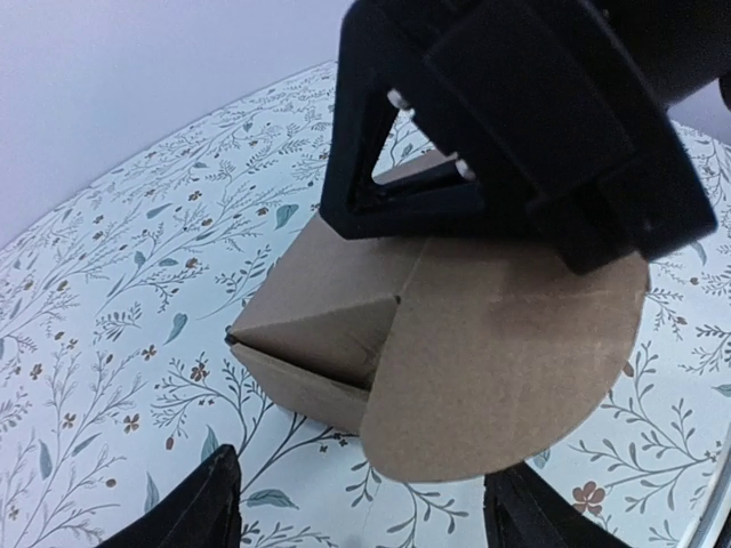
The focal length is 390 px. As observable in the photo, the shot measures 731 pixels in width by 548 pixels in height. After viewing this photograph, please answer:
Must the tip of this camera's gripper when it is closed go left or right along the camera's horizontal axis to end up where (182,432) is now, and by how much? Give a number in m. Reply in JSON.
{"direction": "left", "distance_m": 0.106}

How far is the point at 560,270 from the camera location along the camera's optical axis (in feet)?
0.246

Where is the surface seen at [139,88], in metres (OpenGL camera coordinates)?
(-0.328, 0.265, -0.468)

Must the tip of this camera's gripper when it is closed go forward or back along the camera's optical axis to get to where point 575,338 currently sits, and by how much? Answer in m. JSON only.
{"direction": "back", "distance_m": 0.029}

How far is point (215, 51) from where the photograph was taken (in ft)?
1.692

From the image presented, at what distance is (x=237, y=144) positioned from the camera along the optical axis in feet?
1.479

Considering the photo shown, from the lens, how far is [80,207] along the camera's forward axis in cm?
43.1

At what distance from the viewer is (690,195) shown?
38 mm

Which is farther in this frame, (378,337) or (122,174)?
(122,174)

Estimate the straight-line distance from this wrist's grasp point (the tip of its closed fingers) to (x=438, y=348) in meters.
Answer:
0.040

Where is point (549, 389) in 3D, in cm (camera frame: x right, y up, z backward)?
(3.3, -2.1, -6.1)

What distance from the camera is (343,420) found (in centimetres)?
17.4

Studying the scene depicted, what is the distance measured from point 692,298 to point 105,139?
0.696 meters

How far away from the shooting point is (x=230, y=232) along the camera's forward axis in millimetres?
323

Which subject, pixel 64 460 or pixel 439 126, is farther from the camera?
pixel 64 460

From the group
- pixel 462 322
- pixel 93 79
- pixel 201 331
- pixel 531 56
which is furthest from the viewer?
pixel 93 79

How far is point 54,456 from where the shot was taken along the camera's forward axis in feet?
0.619

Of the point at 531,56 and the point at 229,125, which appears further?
the point at 229,125

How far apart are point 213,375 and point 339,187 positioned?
0.545 feet

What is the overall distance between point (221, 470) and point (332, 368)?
6.8 centimetres

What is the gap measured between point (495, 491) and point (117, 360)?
0.874ft

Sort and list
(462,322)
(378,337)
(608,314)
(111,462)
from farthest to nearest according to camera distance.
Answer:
(111,462) > (378,337) > (462,322) > (608,314)

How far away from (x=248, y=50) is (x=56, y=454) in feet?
1.982

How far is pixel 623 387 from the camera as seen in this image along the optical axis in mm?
175

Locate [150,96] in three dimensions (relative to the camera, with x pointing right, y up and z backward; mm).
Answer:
(-318, 258, -486)

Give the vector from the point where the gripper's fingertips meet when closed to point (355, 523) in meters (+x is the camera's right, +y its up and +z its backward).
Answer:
(-0.003, -0.066, -0.062)

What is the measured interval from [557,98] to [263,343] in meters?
0.145
